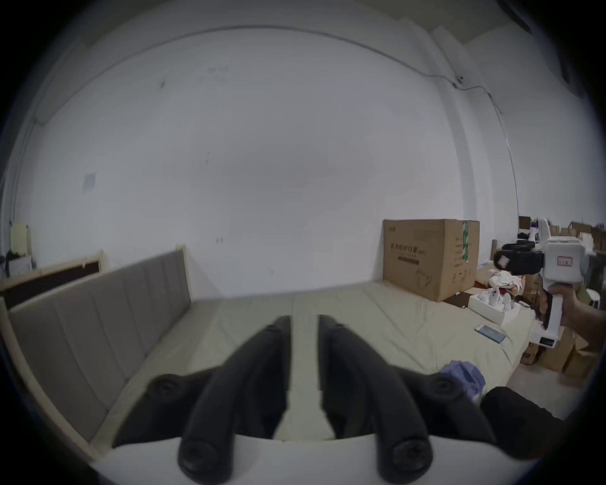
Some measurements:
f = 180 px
Query: How much farther away does the point at x=292, y=282 sit than the point at x=396, y=305? (in centimetres) No need to be exact. Format: JSON
Result: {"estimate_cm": 36}
Query: At what distance from the camera does the point at x=448, y=280 appear? (in centimetres) No need to be exact. Format: JSON
Result: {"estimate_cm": 85}
Query: Can you estimate how far the point at x=216, y=225 is from the point at x=292, y=282? (in centimetres) No need to be exact. Format: JSON
Result: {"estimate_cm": 65}
Query: Would you say the point at x=439, y=271 sits under 40 centimetres away from the camera? Format: JSON
Result: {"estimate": false}
Query: Which sits in front relative to the camera, the point at x=170, y=243 or the point at x=393, y=117? Format: JSON
Result: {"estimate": "point at x=170, y=243"}
Query: Would the point at x=216, y=225 be more than 200 centimetres from the camera in this shot? Format: JSON
Result: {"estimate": false}
